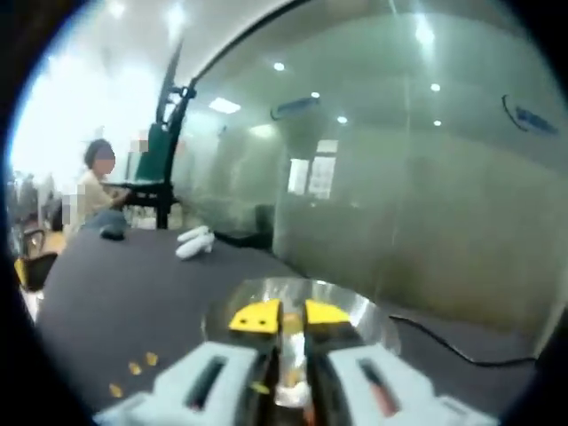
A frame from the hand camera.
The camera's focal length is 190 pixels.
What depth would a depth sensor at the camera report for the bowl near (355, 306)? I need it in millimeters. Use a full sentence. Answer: The z-distance from the camera to the bowl near (355, 306) is 213 millimetres.
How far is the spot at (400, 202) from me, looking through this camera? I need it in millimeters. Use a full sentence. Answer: Relative to the camera, the spot at (400, 202) sits at a depth of 392 millimetres.
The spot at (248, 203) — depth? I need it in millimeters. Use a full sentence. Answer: The spot at (248, 203) appears at a camera distance of 801 millimetres.
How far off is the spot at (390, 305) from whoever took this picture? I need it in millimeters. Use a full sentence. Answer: From the look of it, the spot at (390, 305) is 346 millimetres from the camera.
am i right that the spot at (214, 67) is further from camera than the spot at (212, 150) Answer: yes
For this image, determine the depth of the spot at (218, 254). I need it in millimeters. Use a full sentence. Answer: Along the camera's viewing axis, the spot at (218, 254) is 524 millimetres out.
